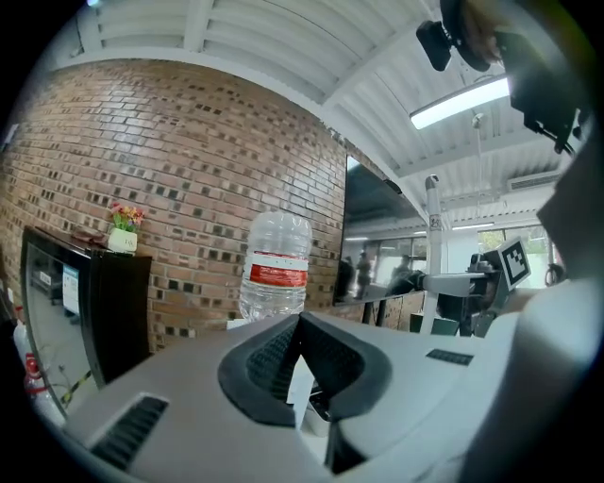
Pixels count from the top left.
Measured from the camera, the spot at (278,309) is 47.1cm away.
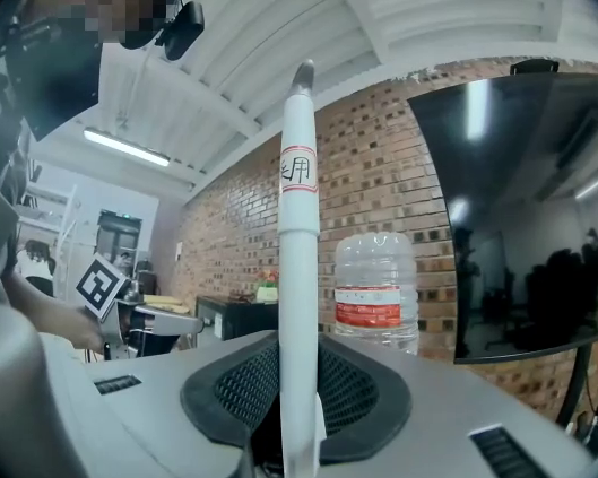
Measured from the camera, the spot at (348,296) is 46.6cm away.
